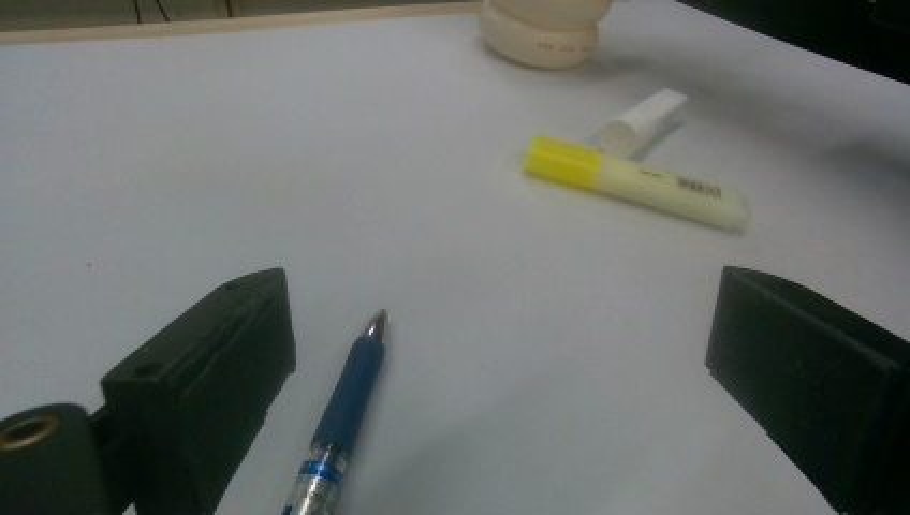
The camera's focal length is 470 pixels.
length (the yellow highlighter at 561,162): 5 in
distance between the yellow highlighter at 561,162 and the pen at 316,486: 8 in
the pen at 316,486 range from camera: 5 in
